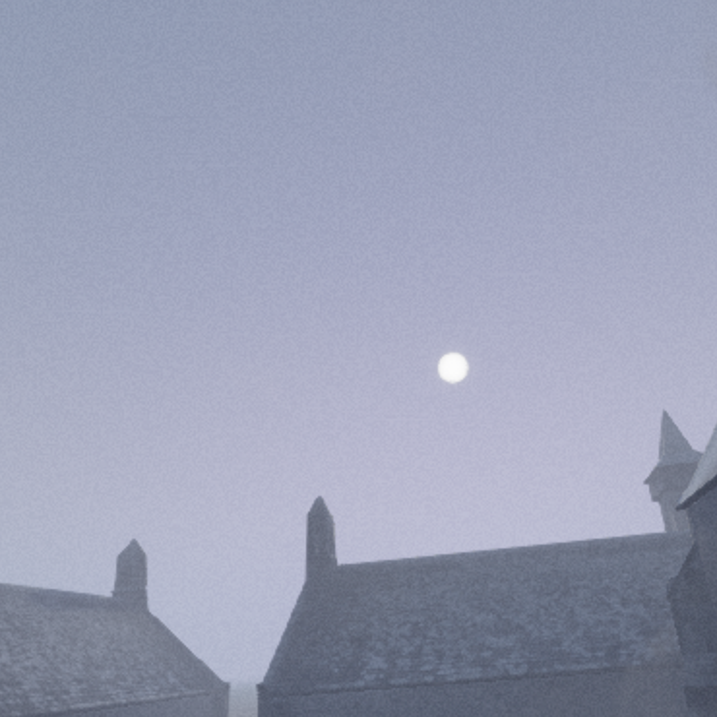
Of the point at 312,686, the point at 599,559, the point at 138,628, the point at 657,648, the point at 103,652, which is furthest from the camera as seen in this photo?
the point at 138,628

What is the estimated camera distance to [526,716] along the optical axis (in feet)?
76.3

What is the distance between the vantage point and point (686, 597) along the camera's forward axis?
17206mm

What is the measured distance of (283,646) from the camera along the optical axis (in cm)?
2842

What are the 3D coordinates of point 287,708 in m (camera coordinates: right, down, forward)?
(-3.02, 15.41, 25.53)

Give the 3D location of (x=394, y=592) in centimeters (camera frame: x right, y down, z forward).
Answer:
(195, 1235, 3084)

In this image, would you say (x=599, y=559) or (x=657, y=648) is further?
(x=599, y=559)

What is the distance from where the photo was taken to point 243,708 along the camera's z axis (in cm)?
6808

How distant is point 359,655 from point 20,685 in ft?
46.4

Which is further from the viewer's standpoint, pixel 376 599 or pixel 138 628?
pixel 138 628

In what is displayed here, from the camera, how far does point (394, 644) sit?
2719cm

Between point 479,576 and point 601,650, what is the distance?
25.3 ft

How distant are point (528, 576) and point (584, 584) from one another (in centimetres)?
280

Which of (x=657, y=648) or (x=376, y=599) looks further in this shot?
(x=376, y=599)

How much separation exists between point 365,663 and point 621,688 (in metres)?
10.9

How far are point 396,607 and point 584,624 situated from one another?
9070 mm

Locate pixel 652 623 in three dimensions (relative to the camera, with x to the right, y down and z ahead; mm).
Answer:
(12856, 11655, 24958)

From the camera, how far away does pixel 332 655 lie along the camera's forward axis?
2736 cm

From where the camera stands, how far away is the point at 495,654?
82.8 ft

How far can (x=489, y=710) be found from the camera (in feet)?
77.7

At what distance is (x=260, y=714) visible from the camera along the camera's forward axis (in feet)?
83.6

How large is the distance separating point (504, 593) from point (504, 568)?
2.17 metres

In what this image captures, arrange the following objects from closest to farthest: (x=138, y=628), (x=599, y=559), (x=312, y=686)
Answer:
(x=312, y=686) → (x=599, y=559) → (x=138, y=628)
